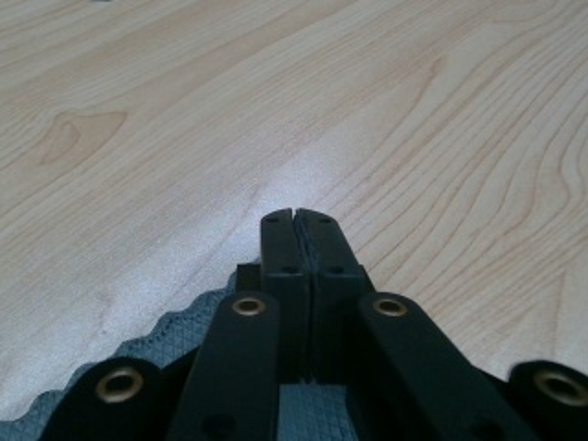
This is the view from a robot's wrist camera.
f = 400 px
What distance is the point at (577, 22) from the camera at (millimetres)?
220
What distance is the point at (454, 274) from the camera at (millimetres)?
144
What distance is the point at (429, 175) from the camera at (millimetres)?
163
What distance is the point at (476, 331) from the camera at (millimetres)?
136
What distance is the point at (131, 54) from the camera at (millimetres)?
175
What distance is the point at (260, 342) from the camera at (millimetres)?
65
